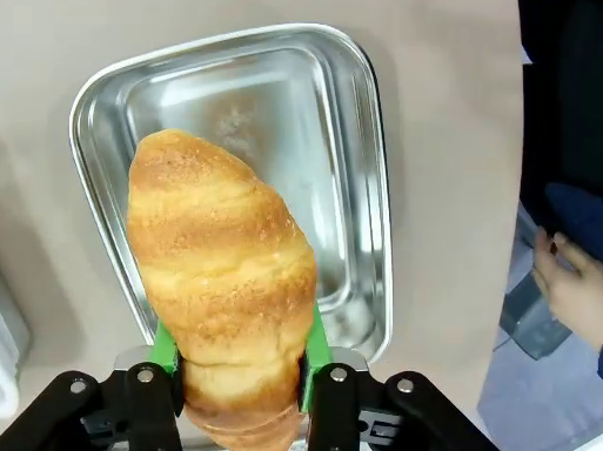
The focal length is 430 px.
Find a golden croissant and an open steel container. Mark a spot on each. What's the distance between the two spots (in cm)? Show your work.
Golden croissant: pixel (221, 277), depth ~ 10.3 cm
Open steel container: pixel (321, 136), depth ~ 21.9 cm
Gap in the image plane ~ 7.1 cm
Depth gap = 21.9 - 10.3 = 11.6 cm
Straight-line distance = sqrt(gap in the image plane**2 + depth gap**2) = sqrt(7.1**2 + 11.6**2) = 13.6 cm
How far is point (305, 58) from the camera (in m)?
0.204
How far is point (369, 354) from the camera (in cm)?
21.3
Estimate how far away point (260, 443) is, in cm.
12.3
